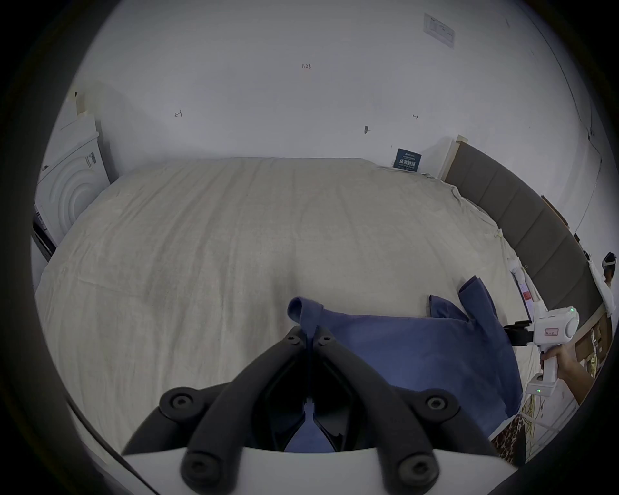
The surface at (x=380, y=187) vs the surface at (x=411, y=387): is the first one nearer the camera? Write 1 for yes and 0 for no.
0
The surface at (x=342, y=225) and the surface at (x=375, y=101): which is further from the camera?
surface at (x=375, y=101)
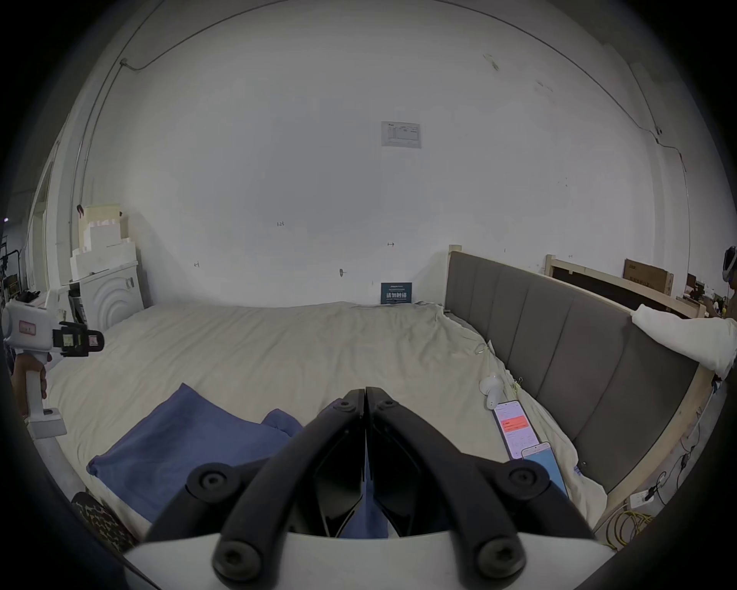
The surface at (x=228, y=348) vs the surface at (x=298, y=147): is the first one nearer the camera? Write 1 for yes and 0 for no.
1
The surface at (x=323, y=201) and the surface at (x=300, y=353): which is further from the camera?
surface at (x=323, y=201)
